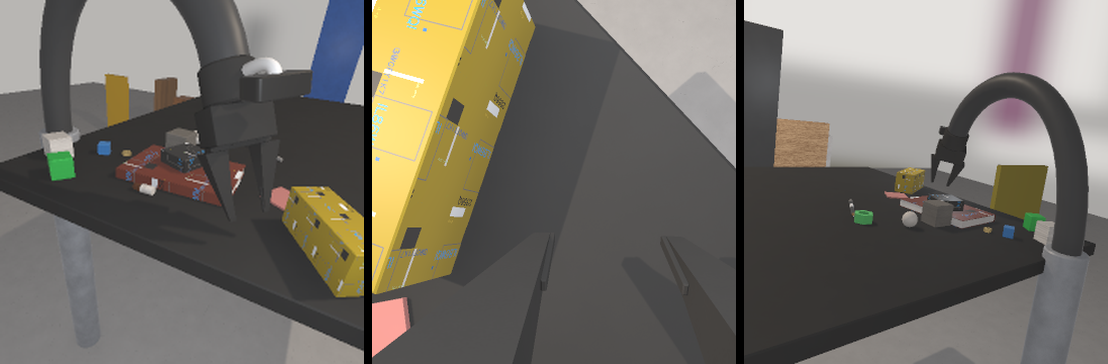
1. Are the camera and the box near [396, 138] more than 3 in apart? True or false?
true
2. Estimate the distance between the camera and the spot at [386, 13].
It's 6 in away.
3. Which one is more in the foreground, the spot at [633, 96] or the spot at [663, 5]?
The closer one is the spot at [633, 96].
